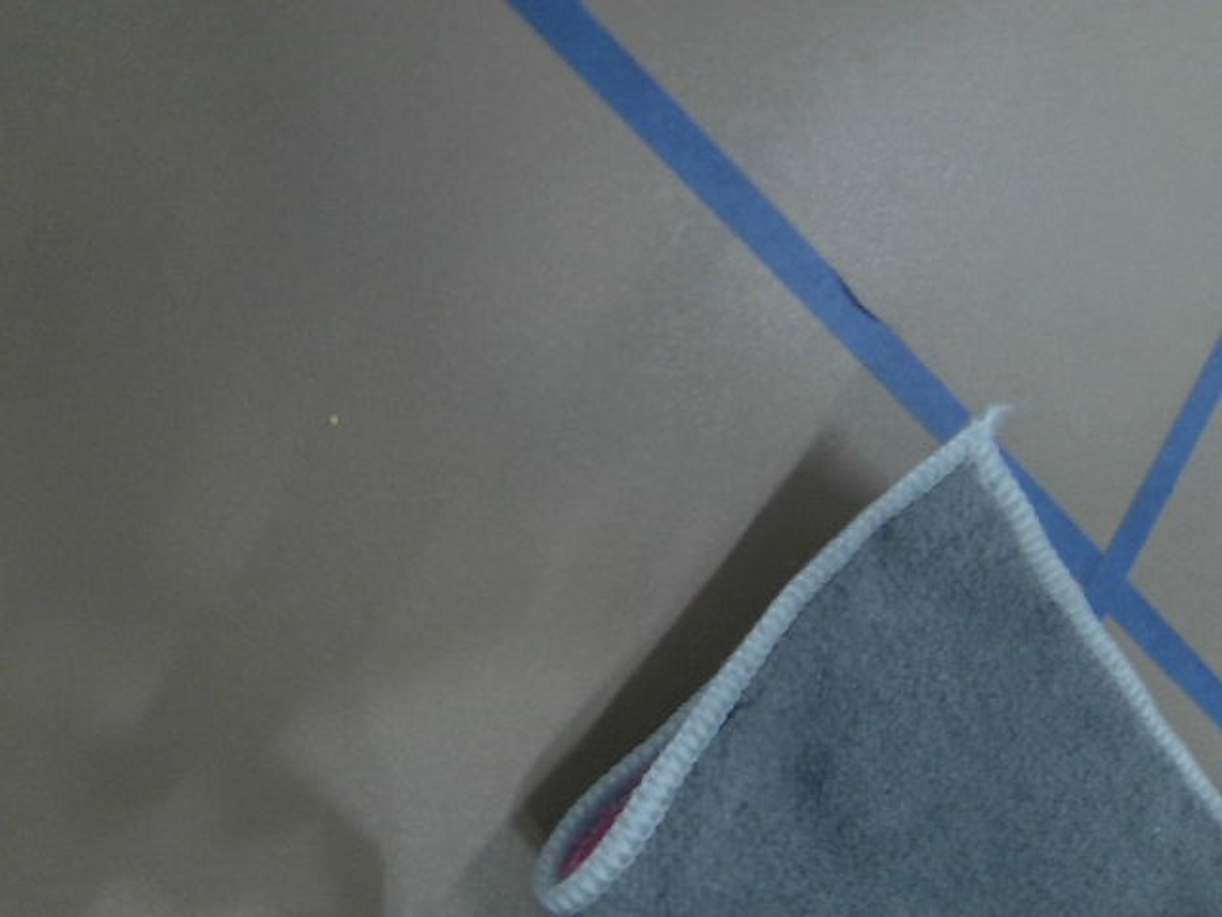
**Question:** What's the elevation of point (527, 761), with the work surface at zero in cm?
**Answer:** 0.0

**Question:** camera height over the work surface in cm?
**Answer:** 15.1

